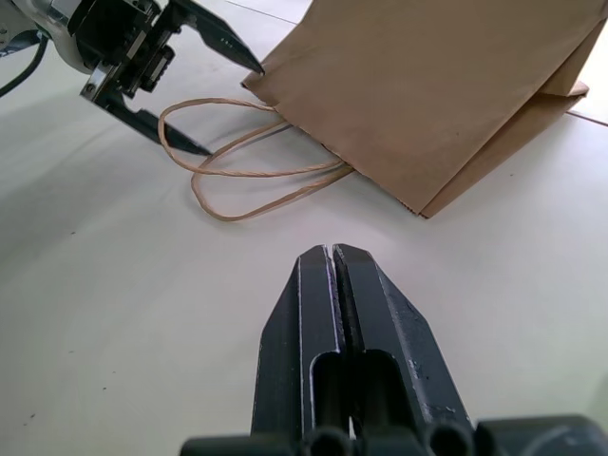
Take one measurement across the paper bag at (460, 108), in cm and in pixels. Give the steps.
Real size ≈ 19.3 cm
Edges: (275, 108), (567, 108)
Size in pixels = 567 - 275 = 292 px
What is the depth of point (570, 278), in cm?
17.2
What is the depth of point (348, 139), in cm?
24.0
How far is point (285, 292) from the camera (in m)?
0.078
